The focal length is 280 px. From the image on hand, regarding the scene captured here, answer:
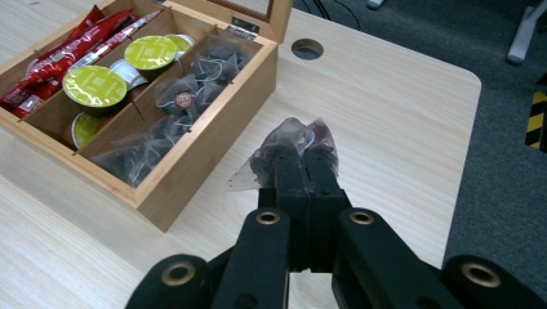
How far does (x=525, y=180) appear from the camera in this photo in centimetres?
107.7

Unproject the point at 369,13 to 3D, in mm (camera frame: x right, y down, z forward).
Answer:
(542, -792, 1565)

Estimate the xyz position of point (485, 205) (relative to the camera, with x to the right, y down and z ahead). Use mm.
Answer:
(782, 188, 1023)

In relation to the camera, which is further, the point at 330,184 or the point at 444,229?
the point at 444,229

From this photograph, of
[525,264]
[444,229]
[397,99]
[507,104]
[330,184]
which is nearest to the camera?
[330,184]

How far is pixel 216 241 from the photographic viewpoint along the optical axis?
279 mm

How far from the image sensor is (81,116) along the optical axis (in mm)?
282

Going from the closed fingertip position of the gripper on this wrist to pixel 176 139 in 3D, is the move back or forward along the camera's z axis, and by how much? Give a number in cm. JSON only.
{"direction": "forward", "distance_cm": 16.5}

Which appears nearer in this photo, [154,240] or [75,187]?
[154,240]

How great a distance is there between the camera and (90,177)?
23.0 cm

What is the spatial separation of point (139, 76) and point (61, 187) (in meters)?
0.148

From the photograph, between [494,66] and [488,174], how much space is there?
657mm

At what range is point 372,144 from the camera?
13.55 inches

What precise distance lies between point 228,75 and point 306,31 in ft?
0.673

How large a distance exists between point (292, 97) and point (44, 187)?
0.306 m

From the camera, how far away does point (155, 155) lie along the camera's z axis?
263 millimetres

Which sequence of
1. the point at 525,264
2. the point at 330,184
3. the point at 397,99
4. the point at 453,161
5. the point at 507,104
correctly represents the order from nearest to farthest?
1. the point at 330,184
2. the point at 453,161
3. the point at 397,99
4. the point at 525,264
5. the point at 507,104

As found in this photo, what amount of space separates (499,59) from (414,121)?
58.85 inches

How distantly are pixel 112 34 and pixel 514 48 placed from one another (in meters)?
1.769

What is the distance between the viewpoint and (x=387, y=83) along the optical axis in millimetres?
398

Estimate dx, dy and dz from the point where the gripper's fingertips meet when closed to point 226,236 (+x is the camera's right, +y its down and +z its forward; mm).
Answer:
(-56, 76, 170)

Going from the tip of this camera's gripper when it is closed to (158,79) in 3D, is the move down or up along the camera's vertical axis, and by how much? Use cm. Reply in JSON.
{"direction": "up", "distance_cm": 8.4}

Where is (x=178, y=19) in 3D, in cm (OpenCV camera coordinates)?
(-12.1, -17.3, 35.9)

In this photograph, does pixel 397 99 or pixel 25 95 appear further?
pixel 397 99

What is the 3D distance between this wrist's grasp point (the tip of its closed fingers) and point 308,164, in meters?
0.009

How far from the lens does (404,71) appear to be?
0.412 meters

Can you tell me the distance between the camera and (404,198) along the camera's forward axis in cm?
31.0
